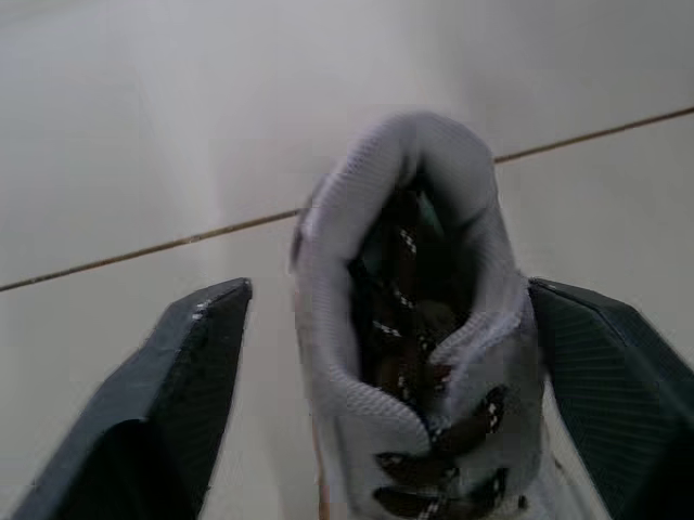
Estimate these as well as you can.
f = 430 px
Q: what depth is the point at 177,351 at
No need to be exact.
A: 66 mm
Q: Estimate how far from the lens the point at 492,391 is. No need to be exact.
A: 79 mm
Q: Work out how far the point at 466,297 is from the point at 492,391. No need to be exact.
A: 20 mm
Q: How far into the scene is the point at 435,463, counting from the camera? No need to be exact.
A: 74 mm
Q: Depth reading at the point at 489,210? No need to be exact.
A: 93 mm
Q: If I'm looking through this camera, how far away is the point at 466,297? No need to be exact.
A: 90 mm
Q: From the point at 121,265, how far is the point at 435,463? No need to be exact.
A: 117 mm
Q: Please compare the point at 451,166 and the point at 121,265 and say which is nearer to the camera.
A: the point at 451,166
